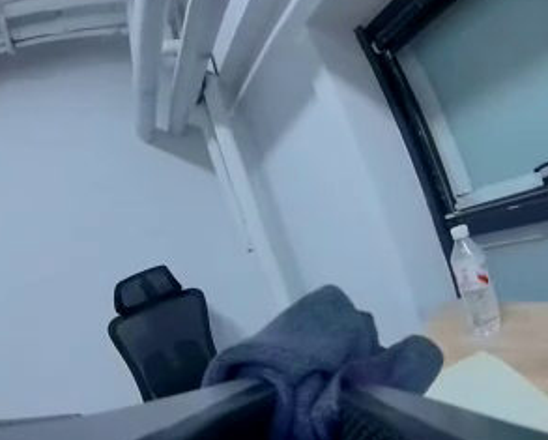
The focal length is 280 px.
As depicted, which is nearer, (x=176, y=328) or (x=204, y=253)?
(x=176, y=328)

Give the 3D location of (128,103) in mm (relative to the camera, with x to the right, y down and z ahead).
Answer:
(-999, -790, 1800)

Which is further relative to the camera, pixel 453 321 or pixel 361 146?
pixel 361 146

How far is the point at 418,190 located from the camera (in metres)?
0.982

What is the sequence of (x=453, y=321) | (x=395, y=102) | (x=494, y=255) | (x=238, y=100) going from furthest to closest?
(x=238, y=100) → (x=395, y=102) → (x=494, y=255) → (x=453, y=321)

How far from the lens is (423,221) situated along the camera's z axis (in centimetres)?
95.3

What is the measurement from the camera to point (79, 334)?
136.3 centimetres

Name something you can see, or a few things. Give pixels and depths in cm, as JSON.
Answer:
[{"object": "cloth", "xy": [311, 358], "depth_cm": 9.7}, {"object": "sheet", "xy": [519, 388], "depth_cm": 22.1}]

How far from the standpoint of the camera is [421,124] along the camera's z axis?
976 mm

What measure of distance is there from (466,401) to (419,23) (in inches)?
45.29

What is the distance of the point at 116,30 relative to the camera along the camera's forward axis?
1572 mm

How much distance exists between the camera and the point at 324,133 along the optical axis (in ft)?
3.502

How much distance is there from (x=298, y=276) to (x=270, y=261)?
0.963 feet

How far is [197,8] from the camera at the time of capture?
3.142 feet

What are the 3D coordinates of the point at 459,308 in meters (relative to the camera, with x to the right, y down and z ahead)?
(0.470, 0.222, 0.609)

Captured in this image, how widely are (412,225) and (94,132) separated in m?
1.895

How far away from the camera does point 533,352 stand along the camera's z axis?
1.052ft

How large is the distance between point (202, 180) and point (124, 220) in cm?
55.0
